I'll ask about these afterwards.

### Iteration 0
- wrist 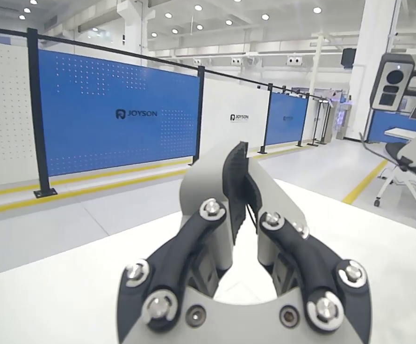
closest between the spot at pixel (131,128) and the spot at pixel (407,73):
spot at pixel (407,73)
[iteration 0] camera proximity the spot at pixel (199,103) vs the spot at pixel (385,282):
spot at pixel (385,282)

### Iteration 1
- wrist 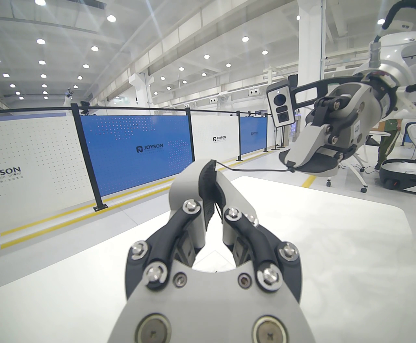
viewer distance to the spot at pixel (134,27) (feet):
11
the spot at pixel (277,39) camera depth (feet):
13
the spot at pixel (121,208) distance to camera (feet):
6

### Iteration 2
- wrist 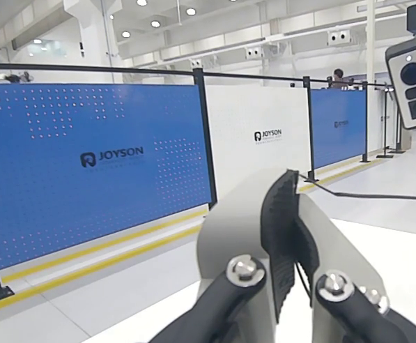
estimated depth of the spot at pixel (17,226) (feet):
6
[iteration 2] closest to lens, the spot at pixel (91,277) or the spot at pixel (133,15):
spot at pixel (91,277)

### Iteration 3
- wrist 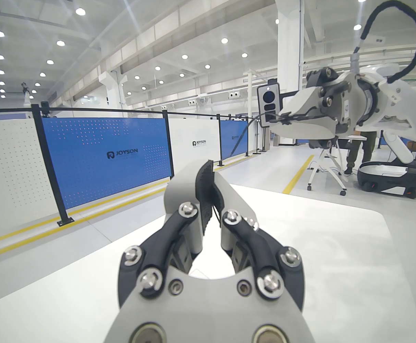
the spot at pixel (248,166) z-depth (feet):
11
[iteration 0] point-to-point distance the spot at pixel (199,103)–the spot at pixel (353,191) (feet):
6

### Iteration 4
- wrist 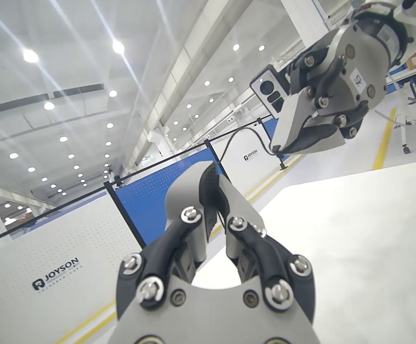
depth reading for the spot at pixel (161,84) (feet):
16
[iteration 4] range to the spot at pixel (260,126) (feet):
11
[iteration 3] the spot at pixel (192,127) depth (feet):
10
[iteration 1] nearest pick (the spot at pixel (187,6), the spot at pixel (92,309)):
spot at pixel (92,309)
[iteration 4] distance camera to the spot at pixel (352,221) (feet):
1
